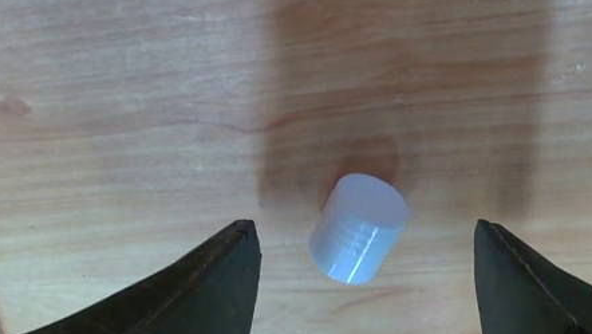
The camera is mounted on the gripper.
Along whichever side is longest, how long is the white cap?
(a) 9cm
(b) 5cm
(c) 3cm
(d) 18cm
(c) 3cm

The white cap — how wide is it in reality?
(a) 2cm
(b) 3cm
(a) 2cm

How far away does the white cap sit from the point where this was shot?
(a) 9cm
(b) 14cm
(b) 14cm

